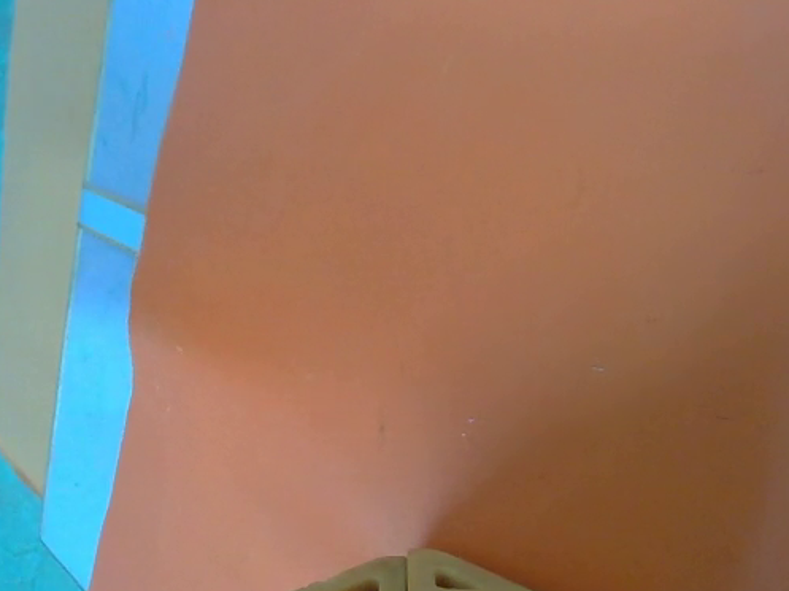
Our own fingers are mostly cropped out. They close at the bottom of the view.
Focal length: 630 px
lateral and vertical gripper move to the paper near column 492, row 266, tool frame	1.1 centimetres to the right / 4.4 centimetres up
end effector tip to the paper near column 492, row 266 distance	4.8 centimetres
